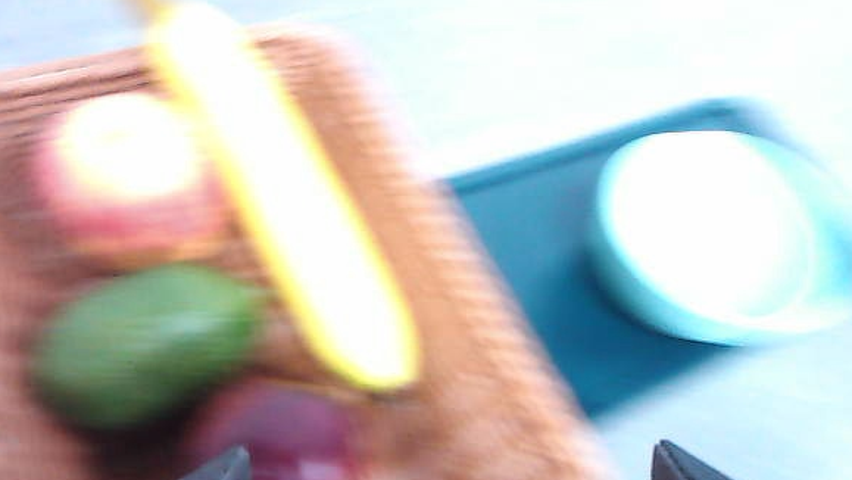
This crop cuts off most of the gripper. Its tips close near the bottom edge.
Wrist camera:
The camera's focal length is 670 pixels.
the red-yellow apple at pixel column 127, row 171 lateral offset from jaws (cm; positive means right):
-13
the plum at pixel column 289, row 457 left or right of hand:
left
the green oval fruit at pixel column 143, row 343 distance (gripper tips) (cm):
16
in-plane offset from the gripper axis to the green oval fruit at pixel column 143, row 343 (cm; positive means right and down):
-11, 3
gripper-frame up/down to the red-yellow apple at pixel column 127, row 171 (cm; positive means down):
-3
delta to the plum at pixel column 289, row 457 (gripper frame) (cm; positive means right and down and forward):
-6, 6, 9
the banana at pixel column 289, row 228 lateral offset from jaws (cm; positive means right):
-7
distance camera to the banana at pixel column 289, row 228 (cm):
29
